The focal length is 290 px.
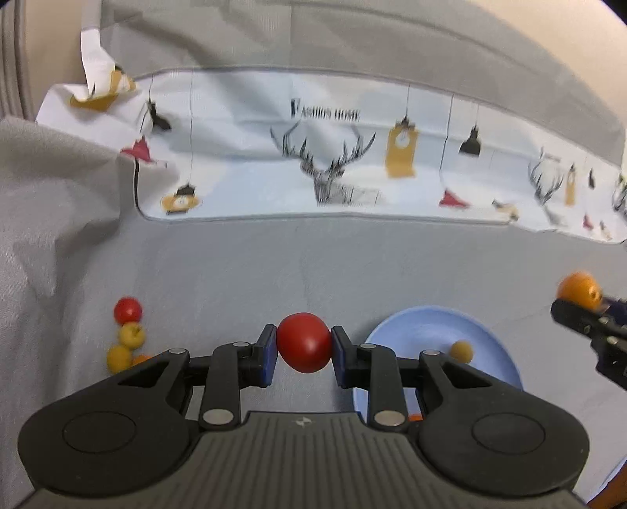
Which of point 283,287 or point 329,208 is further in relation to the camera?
point 329,208

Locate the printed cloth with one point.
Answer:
(353, 165)

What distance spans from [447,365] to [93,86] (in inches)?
15.46

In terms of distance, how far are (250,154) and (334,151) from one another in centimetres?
14.8

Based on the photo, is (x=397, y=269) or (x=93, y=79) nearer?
(x=93, y=79)

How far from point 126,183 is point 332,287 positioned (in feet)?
0.883

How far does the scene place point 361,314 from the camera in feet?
1.034

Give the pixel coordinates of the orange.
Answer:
(579, 288)

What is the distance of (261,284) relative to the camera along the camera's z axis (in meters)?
0.326

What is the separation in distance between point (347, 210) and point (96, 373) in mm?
394

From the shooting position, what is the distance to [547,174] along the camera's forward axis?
0.554m

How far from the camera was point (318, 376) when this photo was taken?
10.17 inches

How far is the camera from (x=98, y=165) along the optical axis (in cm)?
22.1

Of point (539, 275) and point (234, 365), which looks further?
point (539, 275)

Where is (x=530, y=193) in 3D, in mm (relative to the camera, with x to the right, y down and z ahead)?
(587, -184, 582)

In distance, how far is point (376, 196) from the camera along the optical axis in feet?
1.565

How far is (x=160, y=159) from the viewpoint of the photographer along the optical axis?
393mm

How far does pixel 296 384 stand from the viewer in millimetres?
250

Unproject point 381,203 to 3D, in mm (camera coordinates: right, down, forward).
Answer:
(123, -100, 466)
